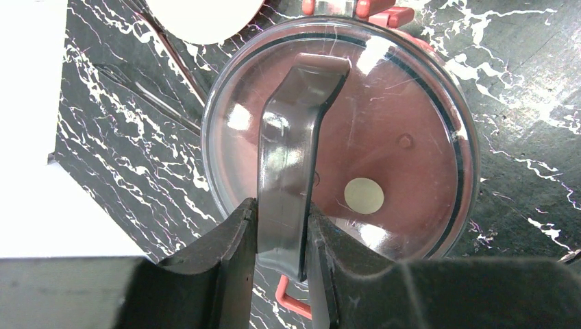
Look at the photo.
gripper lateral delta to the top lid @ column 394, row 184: 6cm right
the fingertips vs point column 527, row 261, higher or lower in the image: higher
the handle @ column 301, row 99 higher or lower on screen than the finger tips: higher
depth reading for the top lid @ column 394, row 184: 14cm
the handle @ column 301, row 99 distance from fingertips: 6cm
